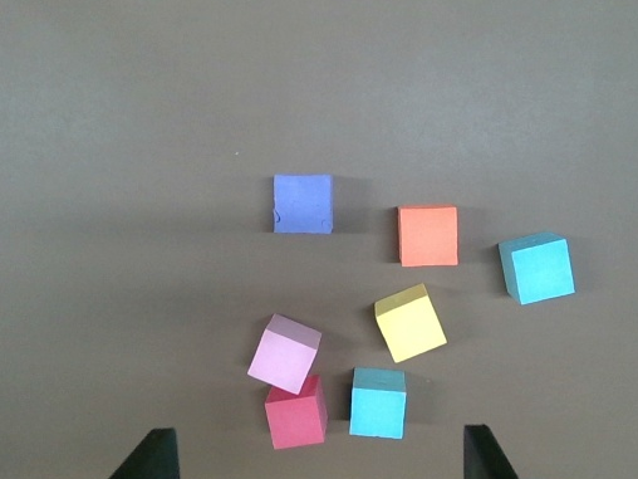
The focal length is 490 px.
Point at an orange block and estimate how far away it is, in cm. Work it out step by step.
Location: (428, 226)
Endpoints: (428, 205), (428, 264)
Size in pixels = 264 - 205 = 59 px
Real size: about 6.2 cm
Distance = focal length * real size / size in pixels = 490 * 6.2 / 59 = 51.5 cm
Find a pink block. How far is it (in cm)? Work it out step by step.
Location: (297, 416)
Endpoints: (267, 418), (324, 407)
Size in pixels = sqrt((324 - 267)^2 + (418 - 407)^2) = 58 px
Real size: about 6.6 cm
Distance = focal length * real size / size in pixels = 490 * 6.6 / 58 = 55.8 cm
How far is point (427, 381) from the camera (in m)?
0.604
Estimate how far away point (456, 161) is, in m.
0.552
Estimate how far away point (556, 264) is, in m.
0.508
